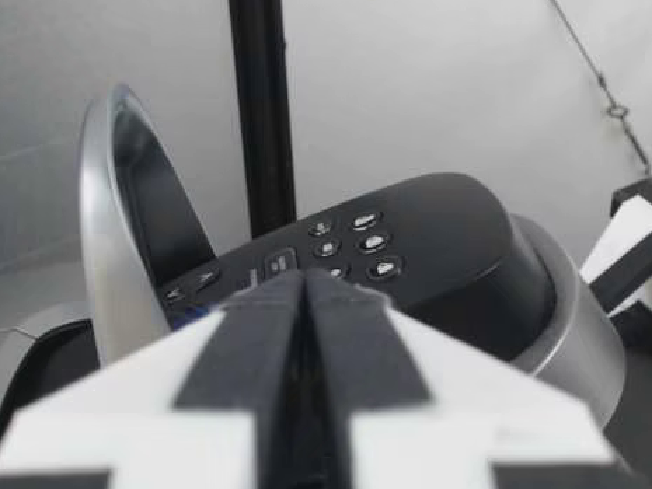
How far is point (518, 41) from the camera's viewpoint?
62.8 centimetres

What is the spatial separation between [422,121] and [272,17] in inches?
6.21

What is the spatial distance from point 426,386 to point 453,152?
545 millimetres

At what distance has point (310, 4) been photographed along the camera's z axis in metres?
0.478

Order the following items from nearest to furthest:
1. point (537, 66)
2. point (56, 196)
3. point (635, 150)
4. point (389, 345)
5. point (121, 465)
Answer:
point (121, 465) < point (389, 345) < point (56, 196) < point (537, 66) < point (635, 150)

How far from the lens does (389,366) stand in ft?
0.265

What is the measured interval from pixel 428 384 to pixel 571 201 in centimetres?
68.7

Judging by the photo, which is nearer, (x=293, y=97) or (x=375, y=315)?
(x=375, y=315)

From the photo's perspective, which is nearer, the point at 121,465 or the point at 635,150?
the point at 121,465

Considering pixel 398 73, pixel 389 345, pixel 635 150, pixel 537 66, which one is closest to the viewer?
pixel 389 345

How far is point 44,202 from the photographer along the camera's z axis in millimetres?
405

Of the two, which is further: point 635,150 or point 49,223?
point 635,150

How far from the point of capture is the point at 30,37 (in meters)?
0.372

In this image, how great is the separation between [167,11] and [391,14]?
160mm

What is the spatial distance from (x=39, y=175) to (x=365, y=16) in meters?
0.212

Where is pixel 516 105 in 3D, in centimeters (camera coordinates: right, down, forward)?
(13.7, -10.0, 64.6)

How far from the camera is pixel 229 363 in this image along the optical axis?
0.082 meters

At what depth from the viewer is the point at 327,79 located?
1.646ft

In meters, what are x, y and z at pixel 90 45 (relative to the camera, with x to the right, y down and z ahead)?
(-0.104, -0.088, 0.393)

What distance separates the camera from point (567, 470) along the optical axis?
0.061 meters

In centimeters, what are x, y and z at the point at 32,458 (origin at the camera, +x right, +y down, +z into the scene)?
(-2.1, 1.5, 6.2)

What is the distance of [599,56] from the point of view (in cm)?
70.6

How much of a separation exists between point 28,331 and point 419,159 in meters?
0.331
